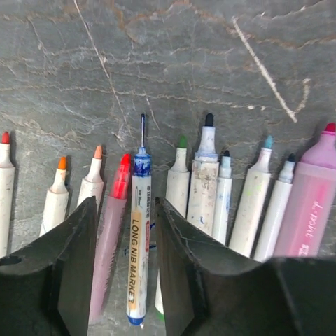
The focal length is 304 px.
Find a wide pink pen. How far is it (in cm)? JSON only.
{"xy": [310, 203], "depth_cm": 16.8}
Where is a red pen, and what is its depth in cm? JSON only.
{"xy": [117, 182], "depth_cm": 17.1}
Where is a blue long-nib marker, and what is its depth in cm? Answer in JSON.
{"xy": [140, 210], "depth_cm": 17.3}
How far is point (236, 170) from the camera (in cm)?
17.9
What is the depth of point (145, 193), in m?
0.172
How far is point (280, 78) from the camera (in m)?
0.172
